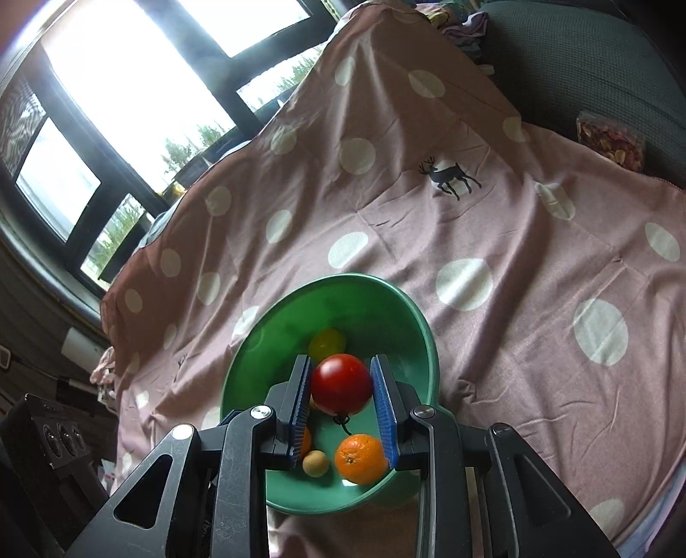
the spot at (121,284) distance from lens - 55.0 cm
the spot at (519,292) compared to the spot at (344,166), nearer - the spot at (519,292)
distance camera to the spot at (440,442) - 6.3 cm
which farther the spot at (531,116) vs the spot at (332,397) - the spot at (531,116)
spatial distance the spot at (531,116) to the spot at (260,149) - 55.1 cm
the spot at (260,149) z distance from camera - 49.5 cm
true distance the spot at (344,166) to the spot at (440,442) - 45.7 cm
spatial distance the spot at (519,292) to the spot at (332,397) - 21.4 cm
